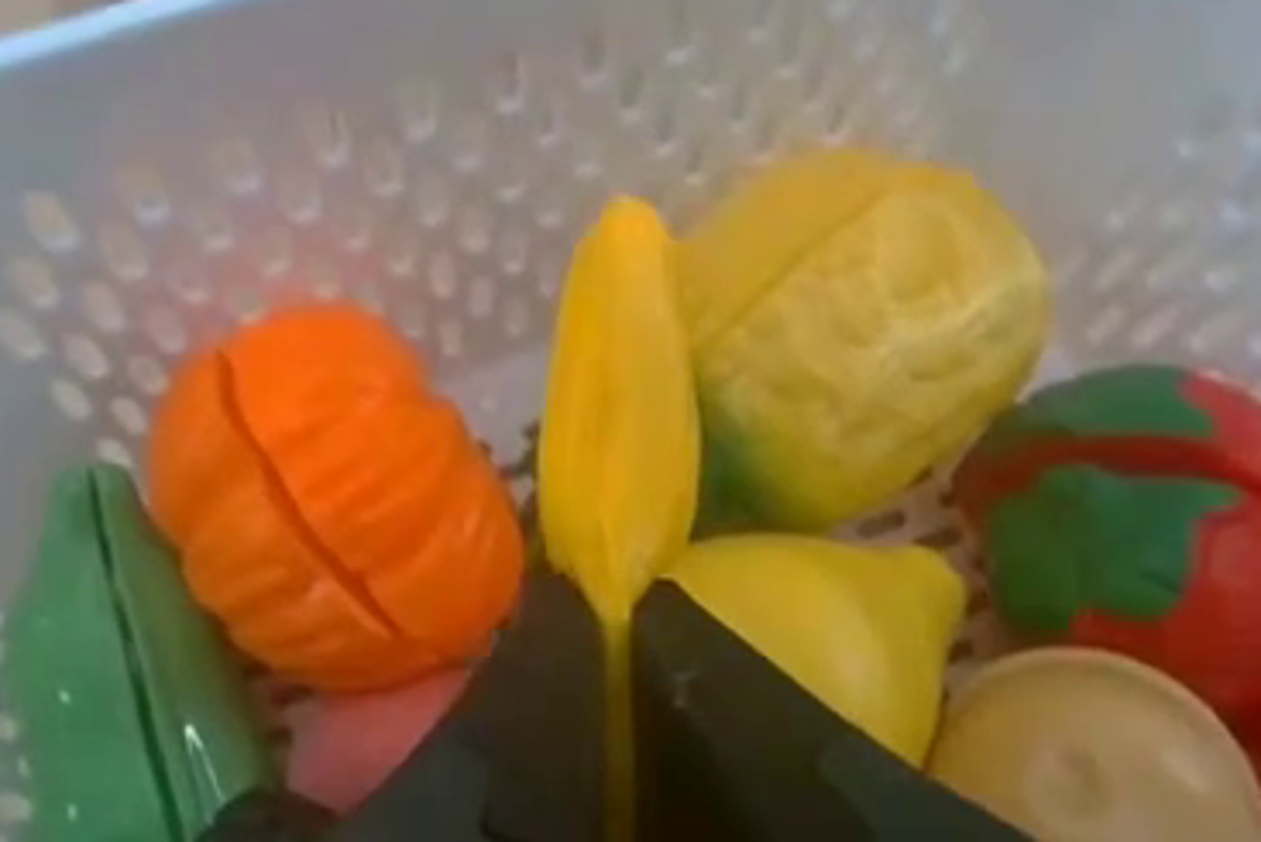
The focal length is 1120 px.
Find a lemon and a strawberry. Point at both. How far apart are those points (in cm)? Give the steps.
Lemon: pixel (853, 324), depth: about 14.0 cm
Strawberry: pixel (1145, 561), depth: about 13.5 cm
Difference in the image plane: about 4.5 cm
Depth difference = 14.0 - 13.5 = 0.5 cm
Distance = sqrt(difference in the image plane^2 + depth difference^2) = sqrt(4.5^2 + 0.5^2) = 4.5 cm
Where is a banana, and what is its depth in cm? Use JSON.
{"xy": [616, 407], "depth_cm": 11.0}
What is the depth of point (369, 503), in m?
0.128
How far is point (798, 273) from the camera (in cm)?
14.4
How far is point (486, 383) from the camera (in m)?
0.183
